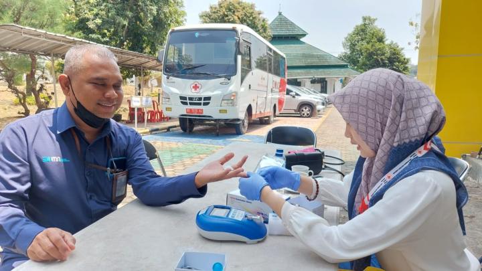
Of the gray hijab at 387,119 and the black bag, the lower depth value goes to the gray hijab.
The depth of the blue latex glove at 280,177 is 1.52 metres.
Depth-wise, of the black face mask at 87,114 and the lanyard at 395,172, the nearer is the lanyard.
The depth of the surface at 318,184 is 1.54 metres.
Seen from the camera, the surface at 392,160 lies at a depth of 1.22 metres.
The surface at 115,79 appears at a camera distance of 1.49 metres.
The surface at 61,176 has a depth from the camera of 1.40 metres.
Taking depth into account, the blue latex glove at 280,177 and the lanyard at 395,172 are 0.43 metres apart.
